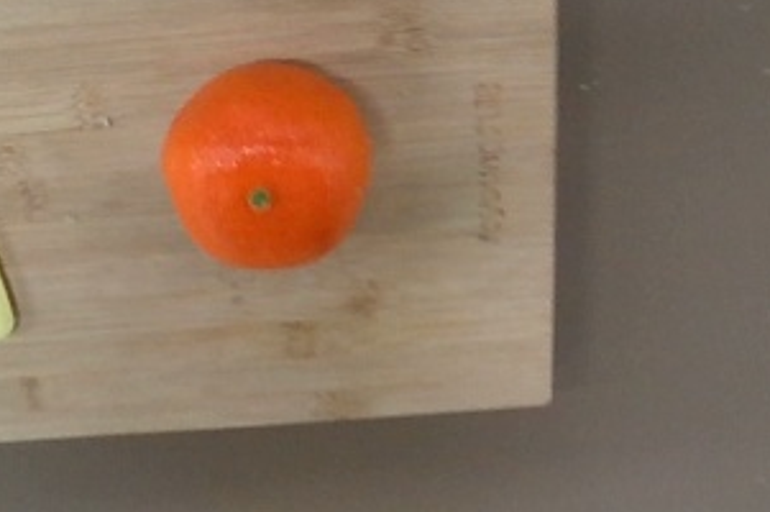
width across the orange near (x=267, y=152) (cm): 7.2
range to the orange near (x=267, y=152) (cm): 33.2
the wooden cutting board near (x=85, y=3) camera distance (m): 0.363
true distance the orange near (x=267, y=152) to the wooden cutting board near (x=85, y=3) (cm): 9.6
